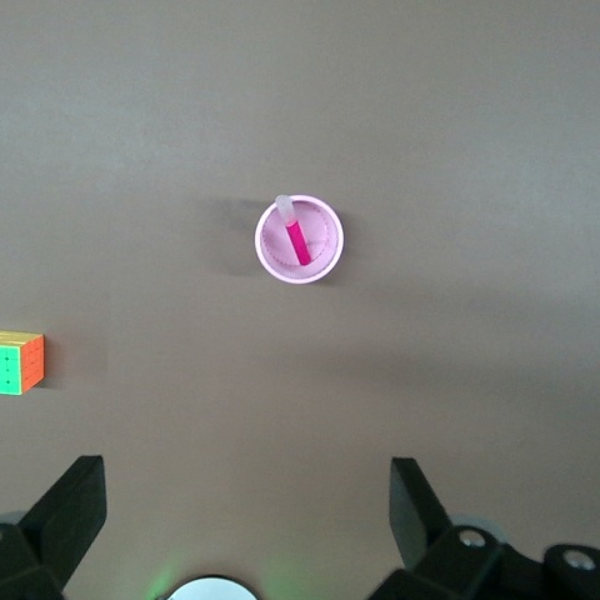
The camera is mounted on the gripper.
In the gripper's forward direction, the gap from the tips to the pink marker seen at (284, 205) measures 0.33 m.
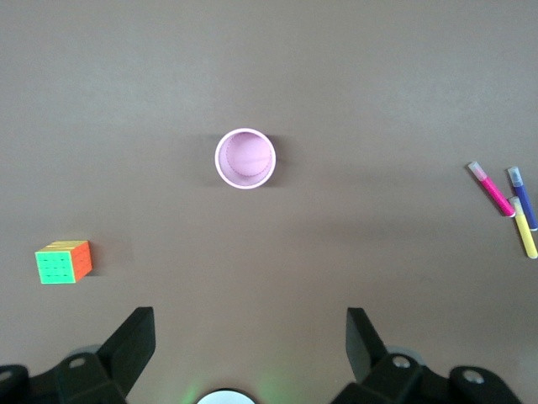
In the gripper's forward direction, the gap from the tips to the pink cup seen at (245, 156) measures 0.42 m.
